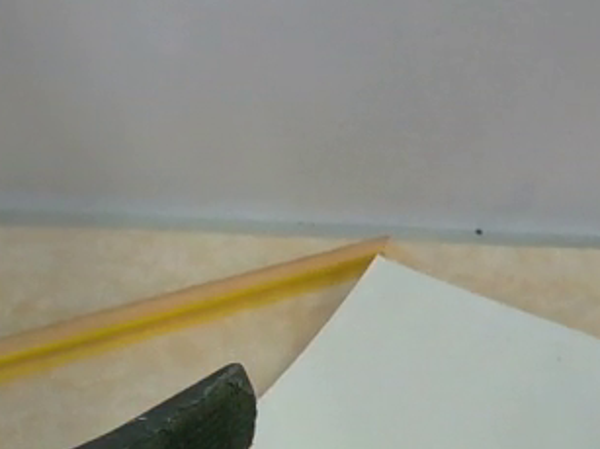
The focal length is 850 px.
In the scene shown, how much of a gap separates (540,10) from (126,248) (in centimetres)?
35.9

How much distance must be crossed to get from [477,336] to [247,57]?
27.1cm

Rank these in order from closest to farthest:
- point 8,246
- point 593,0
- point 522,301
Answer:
point 593,0 → point 8,246 → point 522,301

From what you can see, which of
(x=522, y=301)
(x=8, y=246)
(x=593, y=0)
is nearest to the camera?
(x=593, y=0)

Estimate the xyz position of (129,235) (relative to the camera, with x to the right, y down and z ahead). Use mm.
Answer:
(-124, 9, 690)

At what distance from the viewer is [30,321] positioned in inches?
24.52

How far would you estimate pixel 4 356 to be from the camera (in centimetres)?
58.7

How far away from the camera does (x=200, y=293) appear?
0.65 meters

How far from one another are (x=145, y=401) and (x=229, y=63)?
0.787 ft

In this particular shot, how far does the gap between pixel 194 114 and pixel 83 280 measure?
14.4 cm

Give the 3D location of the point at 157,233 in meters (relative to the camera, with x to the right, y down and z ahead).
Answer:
(-0.105, 0.008, 0.697)

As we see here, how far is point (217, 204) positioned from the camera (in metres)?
0.72

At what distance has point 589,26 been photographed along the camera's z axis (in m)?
0.63

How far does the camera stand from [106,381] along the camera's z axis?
597 millimetres

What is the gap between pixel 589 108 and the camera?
2.269 feet

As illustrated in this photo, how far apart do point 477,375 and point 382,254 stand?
0.14m

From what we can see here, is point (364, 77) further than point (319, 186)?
No

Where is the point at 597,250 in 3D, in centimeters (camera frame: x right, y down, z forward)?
(28.4, 2.4, 77.7)

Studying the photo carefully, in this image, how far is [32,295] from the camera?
2.088ft

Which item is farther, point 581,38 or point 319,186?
point 319,186

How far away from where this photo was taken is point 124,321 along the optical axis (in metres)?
0.62

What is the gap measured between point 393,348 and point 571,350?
144 millimetres
